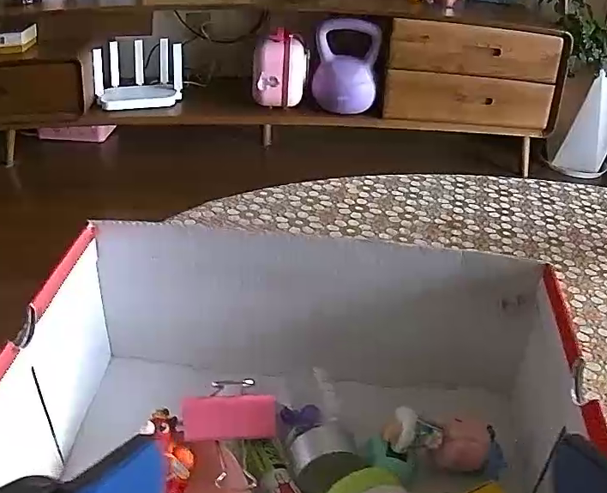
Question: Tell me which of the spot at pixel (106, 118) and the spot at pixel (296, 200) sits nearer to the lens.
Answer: the spot at pixel (296, 200)

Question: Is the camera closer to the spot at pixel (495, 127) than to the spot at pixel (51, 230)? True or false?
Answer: false

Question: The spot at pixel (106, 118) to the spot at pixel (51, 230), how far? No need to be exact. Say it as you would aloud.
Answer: thirty-eight centimetres

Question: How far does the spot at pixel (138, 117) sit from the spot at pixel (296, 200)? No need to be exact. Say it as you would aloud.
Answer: one hundred twenty-five centimetres

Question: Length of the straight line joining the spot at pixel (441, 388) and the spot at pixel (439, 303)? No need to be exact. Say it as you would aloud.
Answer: seven centimetres

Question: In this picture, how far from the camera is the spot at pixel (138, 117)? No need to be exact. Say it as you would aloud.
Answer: one hundred seventy-six centimetres

